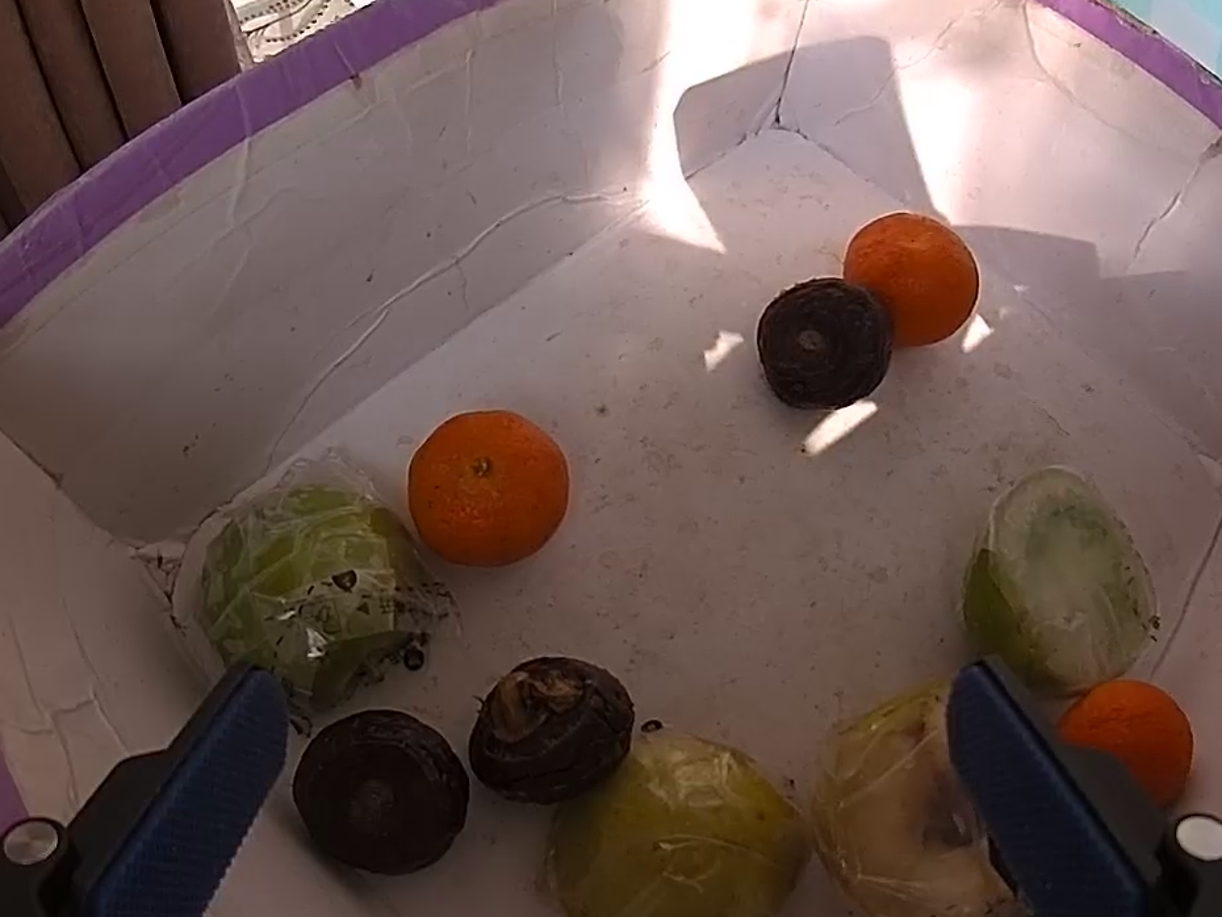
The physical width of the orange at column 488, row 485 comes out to 4.0 centimetres.
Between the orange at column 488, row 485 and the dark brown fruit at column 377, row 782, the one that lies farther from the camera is the orange.
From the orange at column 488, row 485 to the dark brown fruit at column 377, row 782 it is 7.5 centimetres.
